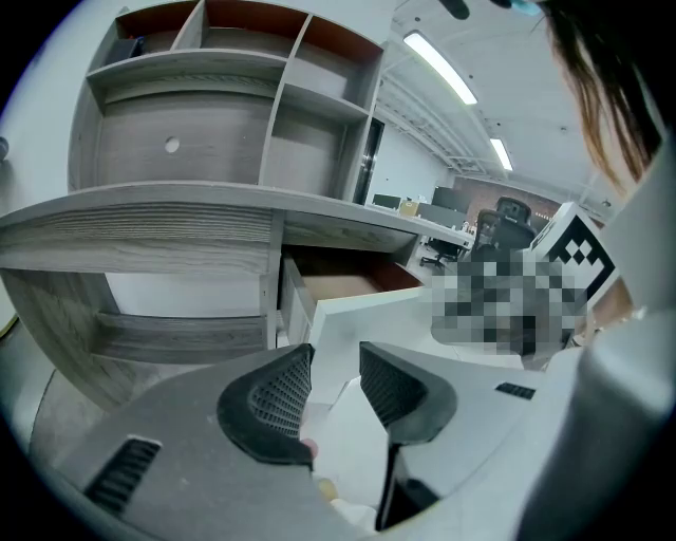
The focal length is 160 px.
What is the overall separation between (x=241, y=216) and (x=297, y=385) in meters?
0.137

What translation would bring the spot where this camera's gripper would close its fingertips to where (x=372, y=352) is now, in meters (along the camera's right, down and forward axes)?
(0.014, 0.000, -0.016)

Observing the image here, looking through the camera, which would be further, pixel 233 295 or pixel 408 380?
pixel 233 295

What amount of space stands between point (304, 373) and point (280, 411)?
0.030 m

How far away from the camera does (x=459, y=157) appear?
3.090 metres

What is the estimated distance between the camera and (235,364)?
0.071m

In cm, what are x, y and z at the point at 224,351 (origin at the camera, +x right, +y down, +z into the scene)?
(-32.8, 24.1, 37.8)

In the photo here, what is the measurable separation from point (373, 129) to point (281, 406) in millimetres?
4202

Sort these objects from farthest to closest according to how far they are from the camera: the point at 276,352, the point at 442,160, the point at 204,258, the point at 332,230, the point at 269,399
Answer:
the point at 442,160 > the point at 332,230 > the point at 204,258 > the point at 276,352 > the point at 269,399

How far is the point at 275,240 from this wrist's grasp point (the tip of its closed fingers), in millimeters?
110

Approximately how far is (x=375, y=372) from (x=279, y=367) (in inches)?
2.31

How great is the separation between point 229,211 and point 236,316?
0.442 metres

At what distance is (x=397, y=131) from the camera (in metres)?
2.880

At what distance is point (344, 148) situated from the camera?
1.487ft

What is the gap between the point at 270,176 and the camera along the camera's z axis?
431 millimetres

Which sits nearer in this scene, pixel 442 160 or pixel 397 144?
pixel 397 144

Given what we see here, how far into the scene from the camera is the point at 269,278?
161 mm

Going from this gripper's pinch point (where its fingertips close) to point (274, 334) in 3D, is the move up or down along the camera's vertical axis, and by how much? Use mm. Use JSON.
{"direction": "down", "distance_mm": 37}

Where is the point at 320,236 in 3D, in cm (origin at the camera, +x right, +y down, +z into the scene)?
(-1.9, -3.8, 18.2)

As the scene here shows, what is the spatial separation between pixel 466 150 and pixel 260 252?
4942 millimetres

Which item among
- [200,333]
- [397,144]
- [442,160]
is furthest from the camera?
[442,160]

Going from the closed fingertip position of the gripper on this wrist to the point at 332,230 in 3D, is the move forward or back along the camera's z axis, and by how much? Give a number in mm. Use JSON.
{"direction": "forward", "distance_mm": 70}

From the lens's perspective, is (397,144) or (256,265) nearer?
(256,265)

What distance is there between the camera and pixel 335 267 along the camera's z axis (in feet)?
0.896

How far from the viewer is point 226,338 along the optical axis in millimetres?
400

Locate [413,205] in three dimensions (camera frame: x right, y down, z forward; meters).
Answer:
(1.227, -1.018, 2.335)

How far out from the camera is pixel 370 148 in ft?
9.787
